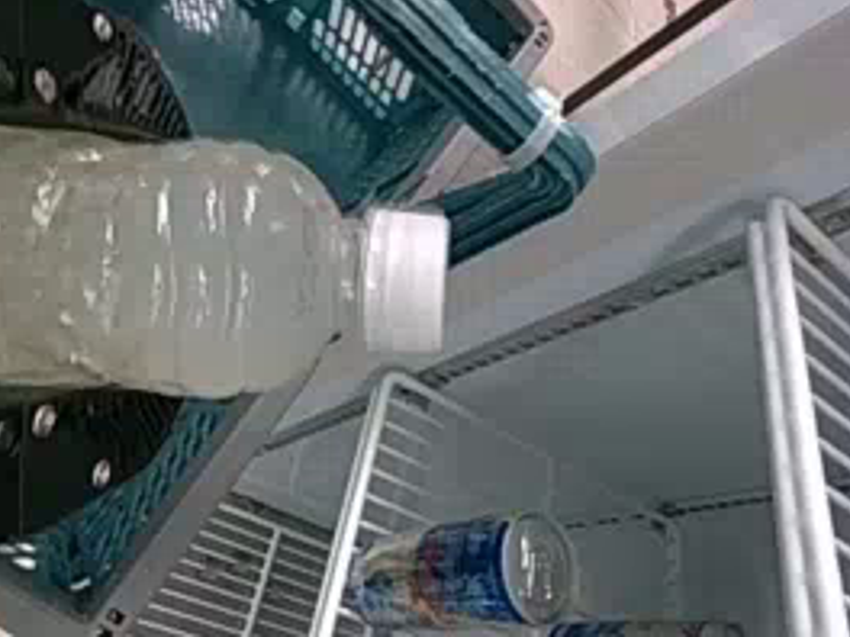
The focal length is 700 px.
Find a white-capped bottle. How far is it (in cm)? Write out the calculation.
Pixel: (207, 265)
Opposite edges: (137, 386), (141, 142)
Apparent size = √((141 - 137)² + (386 - 142)²) = 244 px
Real size ≈ 5.0 cm
Distance from the camera = focal length · real size / apparent size = 700 · 5.0 / 244 = 14.3 cm
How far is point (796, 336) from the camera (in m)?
0.25
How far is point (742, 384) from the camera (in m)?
0.42
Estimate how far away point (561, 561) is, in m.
0.34
